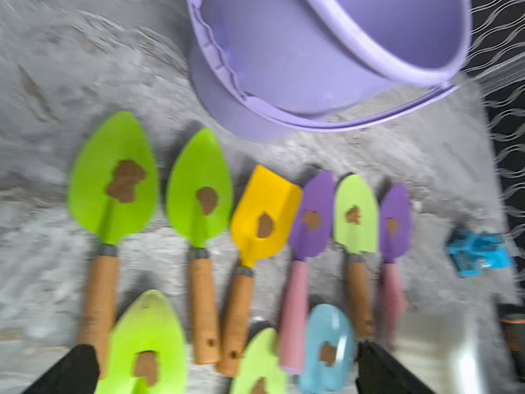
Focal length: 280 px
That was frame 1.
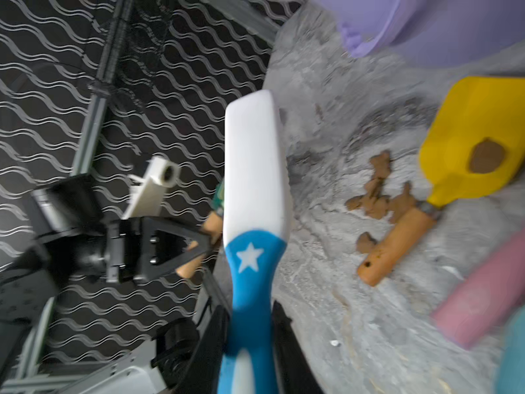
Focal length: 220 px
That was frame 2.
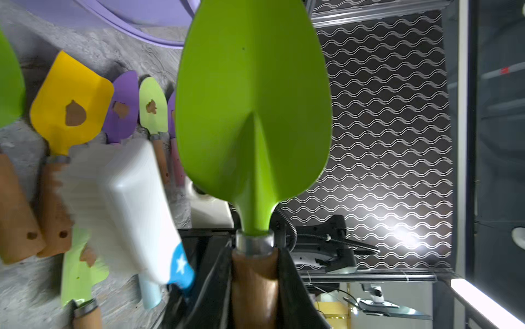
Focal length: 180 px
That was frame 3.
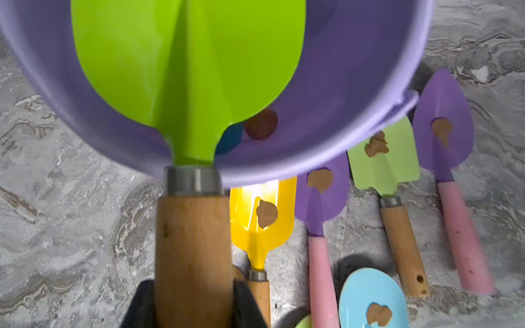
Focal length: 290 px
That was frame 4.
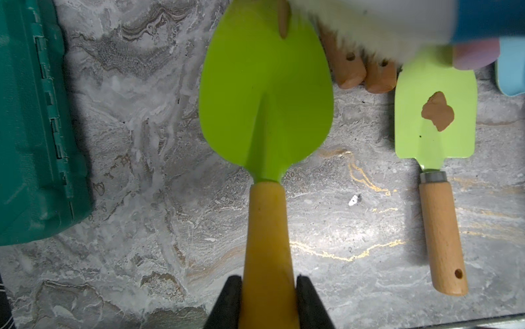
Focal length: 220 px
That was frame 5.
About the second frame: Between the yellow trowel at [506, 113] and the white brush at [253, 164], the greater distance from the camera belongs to the yellow trowel.
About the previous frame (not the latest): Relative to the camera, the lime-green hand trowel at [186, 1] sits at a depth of 0.09 meters.
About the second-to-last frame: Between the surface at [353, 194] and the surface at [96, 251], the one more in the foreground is the surface at [96, 251].
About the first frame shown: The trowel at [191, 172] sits 0.27 meters from the camera.
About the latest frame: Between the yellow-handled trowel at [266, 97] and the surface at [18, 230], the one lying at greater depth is the surface at [18, 230].
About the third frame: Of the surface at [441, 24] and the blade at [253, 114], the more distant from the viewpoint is the surface at [441, 24].
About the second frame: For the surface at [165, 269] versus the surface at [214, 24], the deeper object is the surface at [214, 24].
